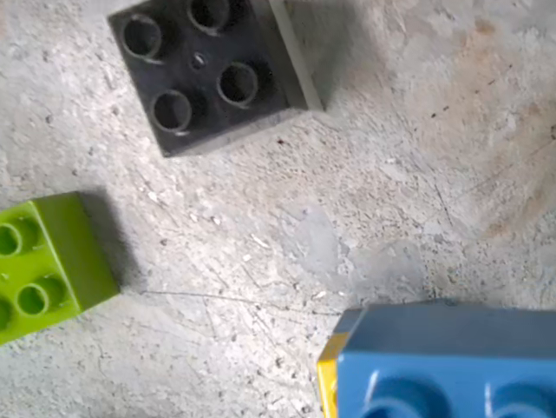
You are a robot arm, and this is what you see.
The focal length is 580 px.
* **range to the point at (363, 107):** 17.0 centimeters
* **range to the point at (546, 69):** 15.4 centimeters
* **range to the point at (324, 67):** 17.1 centimeters
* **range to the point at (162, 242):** 19.2 centimeters
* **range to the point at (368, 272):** 17.7 centimeters
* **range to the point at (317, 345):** 18.4 centimeters
